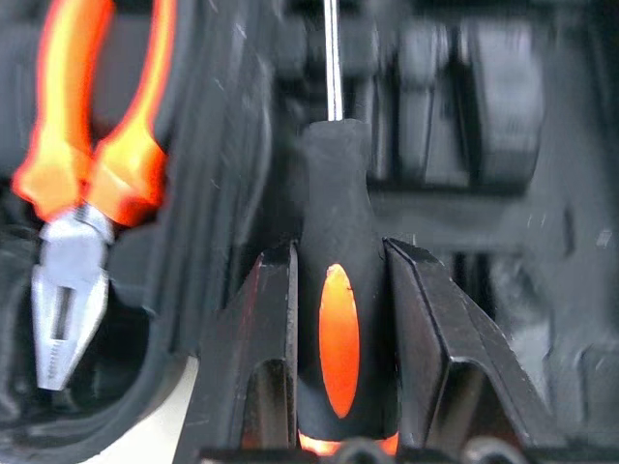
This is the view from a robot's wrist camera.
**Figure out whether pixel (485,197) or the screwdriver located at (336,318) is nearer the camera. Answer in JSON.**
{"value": "screwdriver located at (336,318)"}

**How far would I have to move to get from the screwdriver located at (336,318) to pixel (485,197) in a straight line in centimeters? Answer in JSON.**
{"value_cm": 7.0}

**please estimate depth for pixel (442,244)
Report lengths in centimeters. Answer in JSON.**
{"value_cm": 11.7}

